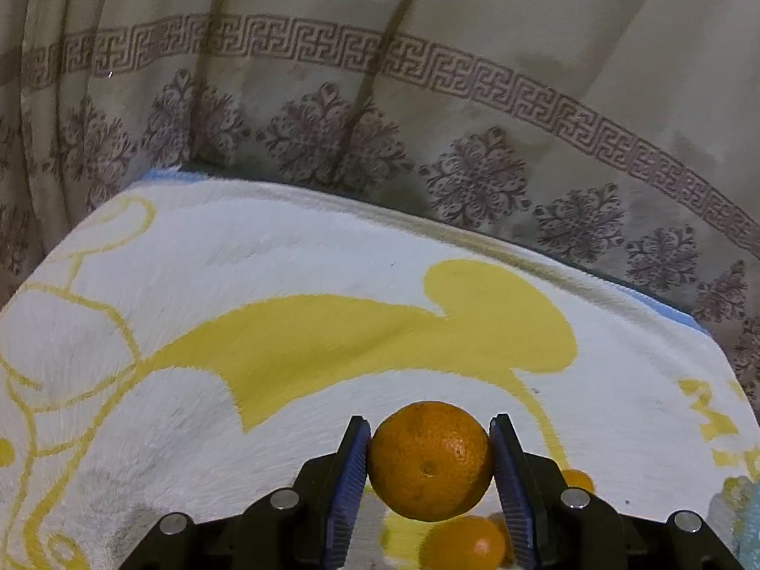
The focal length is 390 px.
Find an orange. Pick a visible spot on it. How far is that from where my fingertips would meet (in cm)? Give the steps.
Where the fingertips would meet: at (428, 426), depth ≈ 13.1 cm
Orange: at (428, 455), depth ≈ 10.3 cm
Ahead = object depth - fingertip depth = 10.3 - 13.1 = -2.8 cm
Right of the fingertips ≈ 0.0 cm
Down from the fingertips ≈ 0.1 cm
Straight-line distance = sqrt(ahead^2 + right^2 + down^2) = sqrt((-2.8)^2 + 0.0^2 + 0.1^2) = 2.8 cm
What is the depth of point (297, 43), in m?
0.303
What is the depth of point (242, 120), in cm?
35.6
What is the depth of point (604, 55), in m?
0.302
